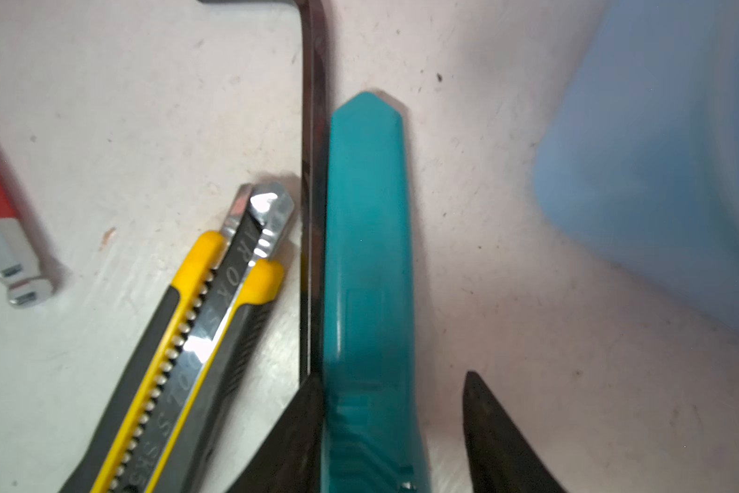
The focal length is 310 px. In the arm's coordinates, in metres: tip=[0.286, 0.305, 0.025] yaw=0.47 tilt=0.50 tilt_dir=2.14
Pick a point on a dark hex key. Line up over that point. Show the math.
Dark hex key: at (312, 126)
Going straight down, the gripper lands at: (383, 391)
Error right in the picture ≈ -0.024 m
Error up in the picture ≈ 0.077 m
Picture right, in the arm's axes = (cos(yaw), sin(yaw)) = (cos(0.47), sin(0.47)) = (0.892, 0.453)
Picture up, in the arm's axes = (-sin(yaw), cos(yaw)) = (-0.453, 0.892)
Move = error right · picture right + error up · picture up = -0.024 · (0.892, 0.453) + 0.077 · (-0.453, 0.892) = (-0.056, 0.058) m
Target = tip + move = (0.286, 0.305) + (-0.056, 0.058) = (0.230, 0.363) m
Distance to move = √((-0.056)² + 0.058²) = 0.081 m
Already lined up (within 0.02 m)? 0.081 ≥ 0.02, so no
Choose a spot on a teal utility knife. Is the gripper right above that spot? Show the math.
Teal utility knife: at (369, 248)
Going straight down, the gripper lands at: (383, 391)
Error right in the picture ≈ -0.005 m
Error up in the picture ≈ 0.041 m
Picture right, in the arm's axes = (cos(yaw), sin(yaw)) = (cos(0.47), sin(0.47)) = (0.892, 0.453)
Picture up, in the arm's axes = (-sin(yaw), cos(yaw)) = (-0.453, 0.892)
Move = error right · picture right + error up · picture up = -0.005 · (0.892, 0.453) + 0.041 · (-0.453, 0.892) = (-0.023, 0.034) m
Target = tip + move = (0.286, 0.305) + (-0.023, 0.034) = (0.263, 0.339) m
Distance to move = √((-0.023)² + 0.034²) = 0.041 m
Lined up (within 0.02 m)? 0.041 ≥ 0.02, so no
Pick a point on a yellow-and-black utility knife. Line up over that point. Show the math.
Yellow-and-black utility knife: at (209, 329)
Going straight down, the gripper lands at: (383, 391)
Error right in the picture ≈ -0.054 m
Error up in the picture ≈ 0.016 m
Picture right, in the arm's axes = (cos(yaw), sin(yaw)) = (cos(0.47), sin(0.47)) = (0.892, 0.453)
Picture up, in the arm's axes = (-sin(yaw), cos(yaw)) = (-0.453, 0.892)
Move = error right · picture right + error up · picture up = -0.054 · (0.892, 0.453) + 0.016 · (-0.453, 0.892) = (-0.055, -0.010) m
Target = tip + move = (0.286, 0.305) + (-0.055, -0.010) = (0.231, 0.295) m
Distance to move = √((-0.055)² + (-0.010)²) = 0.056 m
Already lined up (within 0.02 m)? 0.056 ≥ 0.02, so no
